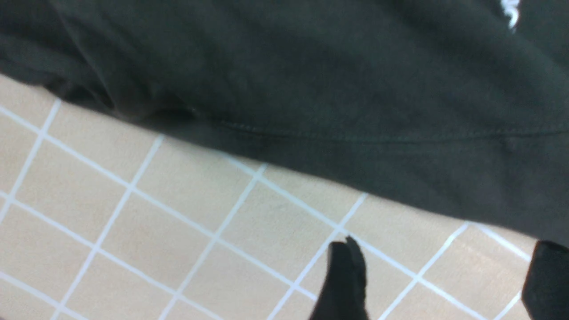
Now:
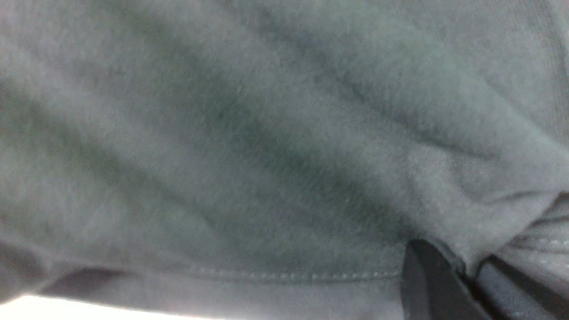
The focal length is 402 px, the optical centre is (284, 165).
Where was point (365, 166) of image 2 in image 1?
[368, 57]
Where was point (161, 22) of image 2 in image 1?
out of view
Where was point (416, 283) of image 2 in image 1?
on the gripper
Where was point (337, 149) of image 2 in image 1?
[351, 45]
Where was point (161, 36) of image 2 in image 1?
out of view
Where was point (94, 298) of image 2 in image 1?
[183, 140]
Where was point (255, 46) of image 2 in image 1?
out of view
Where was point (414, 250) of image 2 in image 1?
on the gripper
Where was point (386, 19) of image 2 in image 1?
out of view
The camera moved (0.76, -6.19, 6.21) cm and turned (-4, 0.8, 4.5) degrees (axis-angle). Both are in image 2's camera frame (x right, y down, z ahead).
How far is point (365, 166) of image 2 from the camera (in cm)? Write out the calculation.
In image 1: (368, 57)
Lens distortion: small
With the camera's turn undone = (368, 57) rotated by (4, -0.8, -4.5) degrees = (354, 20)
Disparity in y = 20 - 166 = -146 px
Pixels from centre = 20 - 165 = -145 px
Depth = (focal length * move down - pixels from centre * move ahead) / disparity = (402 * (-6.19) - (-145) * 6.21) / (-146) = (-2488.38 - (-900.45)) / (-146) = -1587.93 / (-146) = 10.9 cm
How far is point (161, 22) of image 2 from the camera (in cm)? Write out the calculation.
In image 1: out of view, so can't triangulate
Depth: about 10.3 cm
